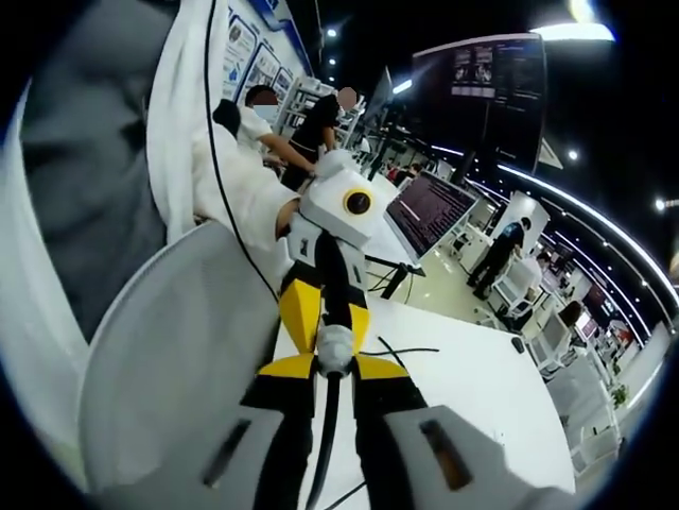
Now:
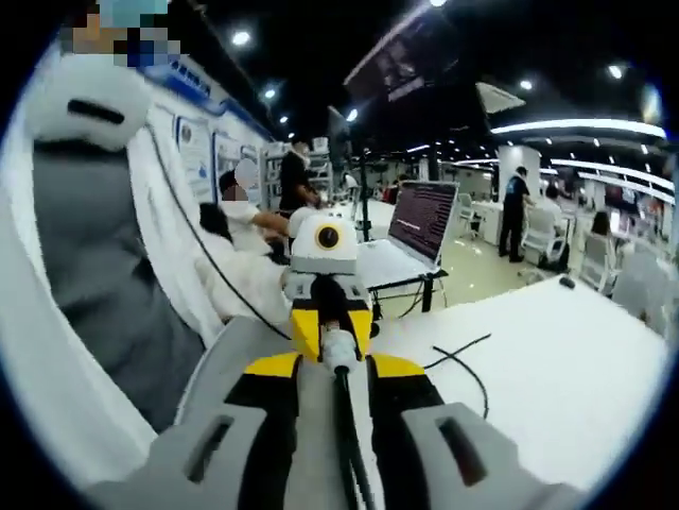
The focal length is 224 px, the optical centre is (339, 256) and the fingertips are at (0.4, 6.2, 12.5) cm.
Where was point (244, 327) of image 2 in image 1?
[215, 235]
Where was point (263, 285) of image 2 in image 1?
[258, 199]
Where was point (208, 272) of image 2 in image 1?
[203, 160]
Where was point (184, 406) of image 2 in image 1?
[121, 299]
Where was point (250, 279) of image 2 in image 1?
[245, 187]
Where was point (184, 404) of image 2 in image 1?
[122, 296]
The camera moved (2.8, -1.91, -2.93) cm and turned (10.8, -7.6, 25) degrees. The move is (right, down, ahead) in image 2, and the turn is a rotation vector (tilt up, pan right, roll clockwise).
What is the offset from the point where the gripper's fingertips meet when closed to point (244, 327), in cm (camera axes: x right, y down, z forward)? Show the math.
Match in image 1: (215, 235)
Lens distortion: too large to triangulate
Depth ≈ 28.8 cm
Right of the camera ≈ -13.5 cm
Down from the camera ≈ 10.1 cm
Offset = (right, down, depth) - fingertips = (-13.5, 10.1, 28.8) - (0.4, 6.2, 12.5) = (-13.9, 3.9, 16.3) cm
Between the fingers? no
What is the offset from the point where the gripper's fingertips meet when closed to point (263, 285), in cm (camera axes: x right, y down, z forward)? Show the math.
Match in image 1: (258, 199)
Lens distortion: too large to triangulate
Depth ≈ 31.0 cm
Right of the camera ≈ -10.9 cm
Down from the camera ≈ 4.1 cm
Offset = (right, down, depth) - fingertips = (-10.9, 4.1, 31.0) - (0.4, 6.2, 12.5) = (-11.3, -2.1, 18.5) cm
Between the fingers? no
